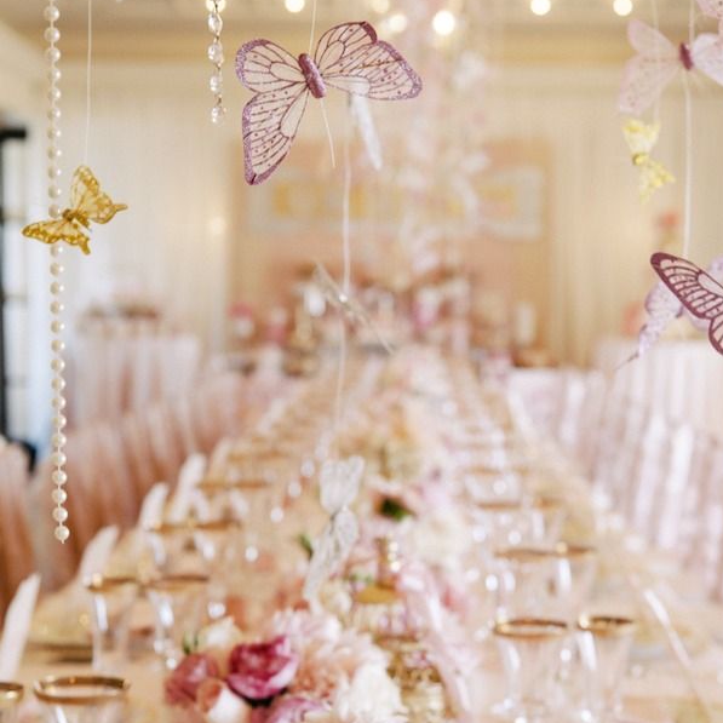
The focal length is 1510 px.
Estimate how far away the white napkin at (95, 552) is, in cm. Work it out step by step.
Opposite edges: (109, 526), (84, 586)
True size ≈ 12.0 cm
Size in pixels = √((109 − 84)² + (586 − 526)²) = 65 px
Distance = focal length × true size ÷ size in pixels = 1510 × 12.0 ÷ 65 = 278.8 cm
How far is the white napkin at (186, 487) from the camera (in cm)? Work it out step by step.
Opposite edges: (201, 453), (174, 522)
True size ≈ 21.2 cm
Size in pixels = √((201 − 174)² + (522 − 453)²) = 74 px
Distance = focal length × true size ÷ size in pixels = 1510 × 21.2 ÷ 74 = 432.6 cm
